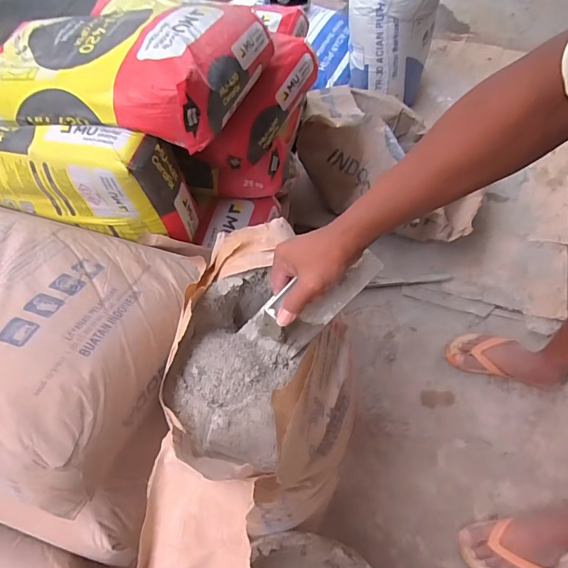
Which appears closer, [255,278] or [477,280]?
[255,278]

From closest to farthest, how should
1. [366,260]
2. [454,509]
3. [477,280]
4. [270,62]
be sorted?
[366,260], [270,62], [454,509], [477,280]

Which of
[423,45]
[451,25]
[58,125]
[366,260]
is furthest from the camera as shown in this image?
[451,25]

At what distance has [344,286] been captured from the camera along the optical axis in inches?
20.17

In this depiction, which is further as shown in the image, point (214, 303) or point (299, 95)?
point (299, 95)

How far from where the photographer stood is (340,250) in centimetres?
43.4

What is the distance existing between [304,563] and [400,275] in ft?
2.181

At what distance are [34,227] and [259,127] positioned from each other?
1.254 ft

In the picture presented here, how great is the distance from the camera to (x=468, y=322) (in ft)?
3.373

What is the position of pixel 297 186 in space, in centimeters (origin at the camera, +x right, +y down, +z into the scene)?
(3.3, -25.5, 108.9)

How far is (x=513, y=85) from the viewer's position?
0.342 m

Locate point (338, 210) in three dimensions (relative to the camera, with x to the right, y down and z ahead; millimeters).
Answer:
(146, -200, 1136)

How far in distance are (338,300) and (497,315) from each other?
686 millimetres

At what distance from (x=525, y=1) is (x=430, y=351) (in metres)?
1.609

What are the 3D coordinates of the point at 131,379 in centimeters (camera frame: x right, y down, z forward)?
(-17.7, 11.0, 47.3)

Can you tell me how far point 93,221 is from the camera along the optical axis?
62.4 cm

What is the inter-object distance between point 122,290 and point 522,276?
0.972 metres

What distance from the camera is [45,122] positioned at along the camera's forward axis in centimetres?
57.1

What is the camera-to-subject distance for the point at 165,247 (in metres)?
0.649

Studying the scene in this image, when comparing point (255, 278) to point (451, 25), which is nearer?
point (255, 278)

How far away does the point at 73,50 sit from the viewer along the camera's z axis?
578 mm

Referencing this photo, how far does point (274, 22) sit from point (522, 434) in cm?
103.4

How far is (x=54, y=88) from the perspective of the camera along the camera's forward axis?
54.8 centimetres
